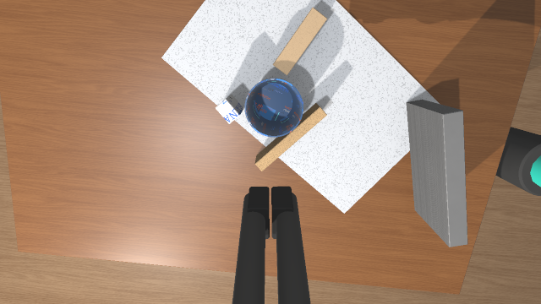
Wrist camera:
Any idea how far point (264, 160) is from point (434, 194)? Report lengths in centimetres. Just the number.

24

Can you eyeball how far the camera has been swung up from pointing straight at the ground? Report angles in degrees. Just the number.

16

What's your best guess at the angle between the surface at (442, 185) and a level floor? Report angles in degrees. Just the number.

89

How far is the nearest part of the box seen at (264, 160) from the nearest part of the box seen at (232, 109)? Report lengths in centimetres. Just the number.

7

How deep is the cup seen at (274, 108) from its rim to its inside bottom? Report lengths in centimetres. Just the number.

7

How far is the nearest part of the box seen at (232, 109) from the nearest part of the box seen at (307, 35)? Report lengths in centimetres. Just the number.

8

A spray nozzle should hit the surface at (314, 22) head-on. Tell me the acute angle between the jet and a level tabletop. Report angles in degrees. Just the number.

90

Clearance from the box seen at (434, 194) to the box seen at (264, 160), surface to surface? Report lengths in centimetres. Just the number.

13

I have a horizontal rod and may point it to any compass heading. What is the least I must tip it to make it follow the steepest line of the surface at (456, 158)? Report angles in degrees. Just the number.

0

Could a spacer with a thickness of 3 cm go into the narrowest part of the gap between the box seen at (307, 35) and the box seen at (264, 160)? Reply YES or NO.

YES

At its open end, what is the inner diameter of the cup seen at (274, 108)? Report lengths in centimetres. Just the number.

7

